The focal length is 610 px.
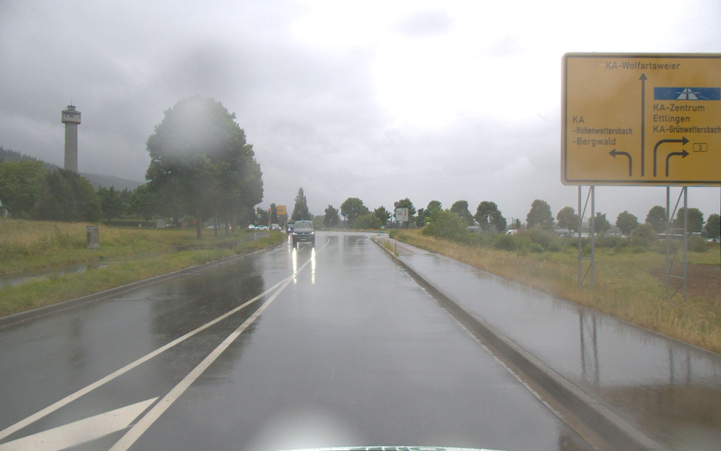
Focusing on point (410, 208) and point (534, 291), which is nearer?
point (534, 291)

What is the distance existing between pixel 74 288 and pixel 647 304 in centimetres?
1145

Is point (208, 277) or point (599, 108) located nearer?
point (599, 108)

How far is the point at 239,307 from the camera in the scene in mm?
11403

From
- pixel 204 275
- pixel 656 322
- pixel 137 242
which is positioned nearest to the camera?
pixel 656 322

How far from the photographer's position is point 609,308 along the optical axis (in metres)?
9.48

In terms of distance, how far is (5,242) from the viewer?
2112cm

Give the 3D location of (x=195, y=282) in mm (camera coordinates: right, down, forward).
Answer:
(-6565, 2227, 23301)

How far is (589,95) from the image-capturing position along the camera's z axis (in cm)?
1298

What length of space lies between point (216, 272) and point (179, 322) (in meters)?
16.9

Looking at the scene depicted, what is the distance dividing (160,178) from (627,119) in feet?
142

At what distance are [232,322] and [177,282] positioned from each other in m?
12.4

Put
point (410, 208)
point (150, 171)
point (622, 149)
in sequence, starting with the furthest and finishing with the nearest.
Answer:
point (410, 208), point (150, 171), point (622, 149)

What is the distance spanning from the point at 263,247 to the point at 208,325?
32.5 m

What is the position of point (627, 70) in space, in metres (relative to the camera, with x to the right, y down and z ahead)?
(5.57, -3.08, 12.94)

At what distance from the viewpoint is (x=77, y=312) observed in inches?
521

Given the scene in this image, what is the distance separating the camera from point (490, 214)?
13.5 meters

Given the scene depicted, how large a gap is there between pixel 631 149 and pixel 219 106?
42.2 metres

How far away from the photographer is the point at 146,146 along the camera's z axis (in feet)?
162

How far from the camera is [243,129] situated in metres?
50.3

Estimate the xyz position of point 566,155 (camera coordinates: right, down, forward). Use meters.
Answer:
(4.30, -1.37, 13.01)

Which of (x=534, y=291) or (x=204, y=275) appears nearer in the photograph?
(x=534, y=291)

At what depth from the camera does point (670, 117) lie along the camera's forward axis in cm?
1292
